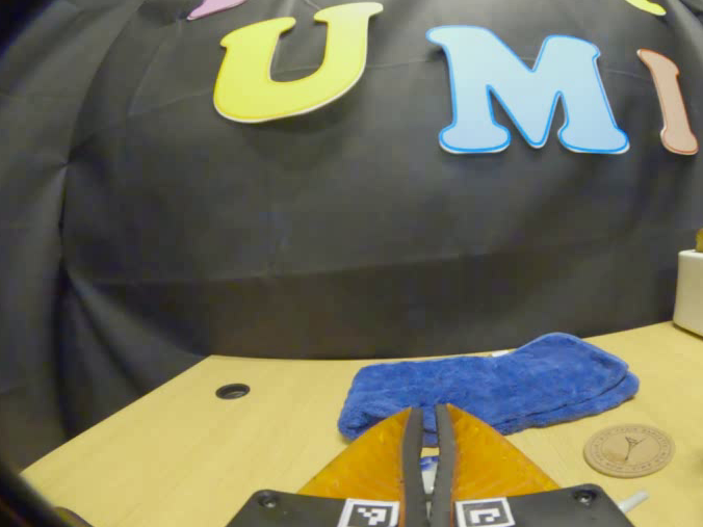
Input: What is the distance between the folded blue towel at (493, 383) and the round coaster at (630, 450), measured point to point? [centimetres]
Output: 20.2
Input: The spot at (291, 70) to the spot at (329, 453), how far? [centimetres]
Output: 71.3
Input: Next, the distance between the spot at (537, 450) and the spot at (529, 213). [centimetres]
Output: 43.6
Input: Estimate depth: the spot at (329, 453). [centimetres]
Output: 30.8
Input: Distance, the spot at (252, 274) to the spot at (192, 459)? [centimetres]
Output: 38.3
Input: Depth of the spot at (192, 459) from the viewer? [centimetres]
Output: 28.4
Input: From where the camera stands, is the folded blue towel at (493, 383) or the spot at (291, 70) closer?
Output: folded blue towel at (493, 383)
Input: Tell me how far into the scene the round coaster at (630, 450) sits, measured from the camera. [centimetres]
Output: 17.9
